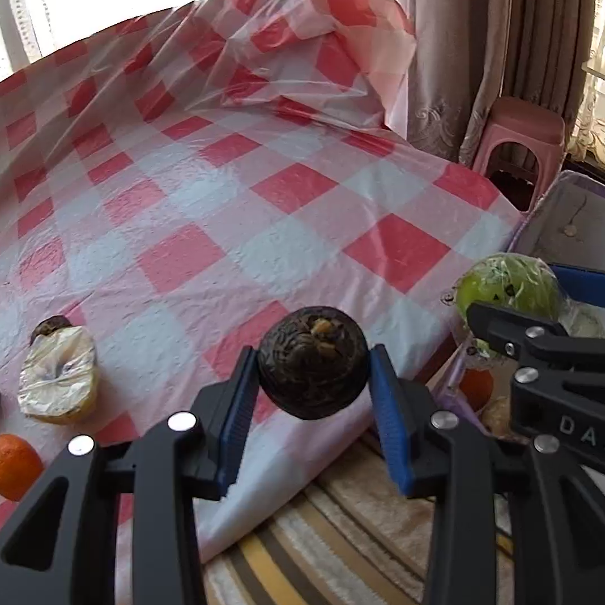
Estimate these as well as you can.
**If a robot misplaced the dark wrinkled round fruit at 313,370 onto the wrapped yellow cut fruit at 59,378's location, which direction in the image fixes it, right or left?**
right

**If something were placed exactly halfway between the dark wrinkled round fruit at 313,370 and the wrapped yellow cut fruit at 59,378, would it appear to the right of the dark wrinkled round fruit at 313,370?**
no

